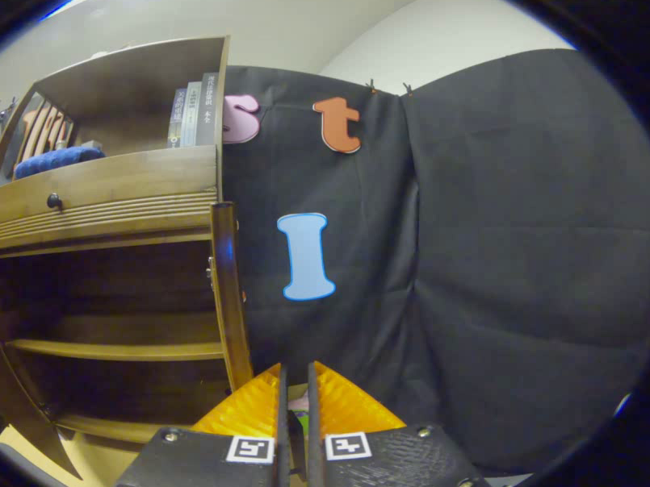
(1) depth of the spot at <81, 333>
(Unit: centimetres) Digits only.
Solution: 34.0
